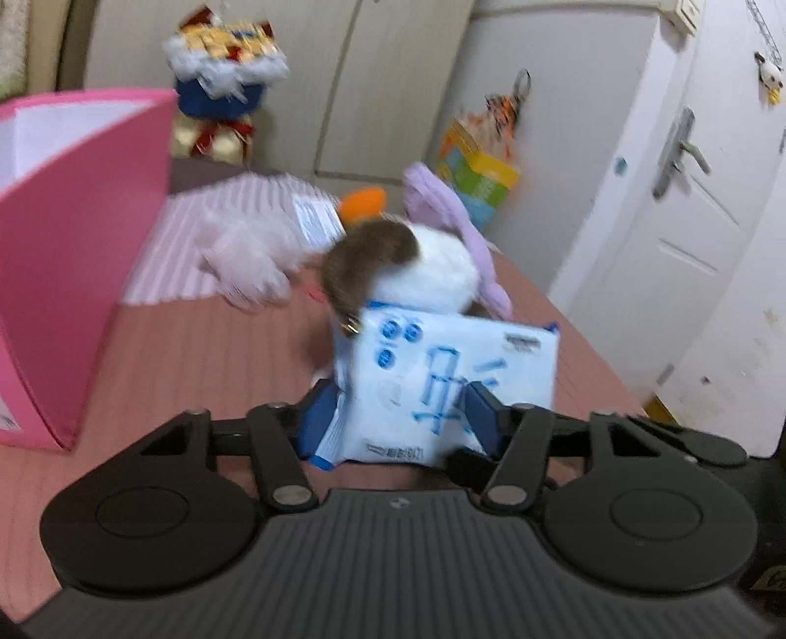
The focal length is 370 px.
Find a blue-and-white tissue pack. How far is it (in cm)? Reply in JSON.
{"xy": [402, 376], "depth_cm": 15.0}
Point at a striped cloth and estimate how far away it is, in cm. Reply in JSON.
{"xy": [170, 269], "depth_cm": 22.2}
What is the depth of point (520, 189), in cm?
75.9
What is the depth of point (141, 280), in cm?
20.2
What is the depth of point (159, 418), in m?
0.135
